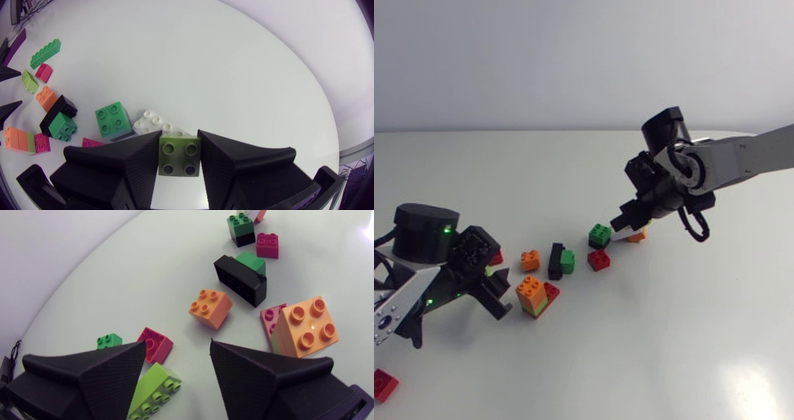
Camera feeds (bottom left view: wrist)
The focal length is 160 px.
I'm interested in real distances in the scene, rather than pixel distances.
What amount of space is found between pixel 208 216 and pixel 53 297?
569 mm

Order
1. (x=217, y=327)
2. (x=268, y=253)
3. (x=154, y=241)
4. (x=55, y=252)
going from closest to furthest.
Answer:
(x=217, y=327), (x=268, y=253), (x=154, y=241), (x=55, y=252)

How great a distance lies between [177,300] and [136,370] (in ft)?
0.41

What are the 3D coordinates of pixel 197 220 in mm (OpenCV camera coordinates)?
(26, -206, 311)

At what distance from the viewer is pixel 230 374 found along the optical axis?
0.10 metres

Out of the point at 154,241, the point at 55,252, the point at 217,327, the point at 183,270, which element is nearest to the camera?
the point at 217,327

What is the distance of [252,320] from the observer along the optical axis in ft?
0.53

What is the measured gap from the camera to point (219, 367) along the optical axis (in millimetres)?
113

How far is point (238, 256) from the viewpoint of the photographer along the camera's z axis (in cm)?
17.0

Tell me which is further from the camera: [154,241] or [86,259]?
[86,259]

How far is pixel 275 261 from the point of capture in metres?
0.19

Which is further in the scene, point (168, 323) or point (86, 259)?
point (86, 259)

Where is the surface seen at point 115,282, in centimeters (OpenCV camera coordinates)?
(-14.1, -6.3, 29.4)

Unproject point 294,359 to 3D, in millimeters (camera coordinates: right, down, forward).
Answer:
(56, 24, 69)

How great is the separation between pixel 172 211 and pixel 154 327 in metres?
0.36

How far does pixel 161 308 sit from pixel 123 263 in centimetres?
18.4

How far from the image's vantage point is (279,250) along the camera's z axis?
0.628 feet

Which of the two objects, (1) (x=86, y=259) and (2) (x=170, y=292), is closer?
(2) (x=170, y=292)

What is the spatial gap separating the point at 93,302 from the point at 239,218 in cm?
31.0

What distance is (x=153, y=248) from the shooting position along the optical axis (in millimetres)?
308

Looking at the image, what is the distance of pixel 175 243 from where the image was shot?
288mm

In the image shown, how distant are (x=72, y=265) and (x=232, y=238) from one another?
55.3 centimetres

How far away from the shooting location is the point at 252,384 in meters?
0.07
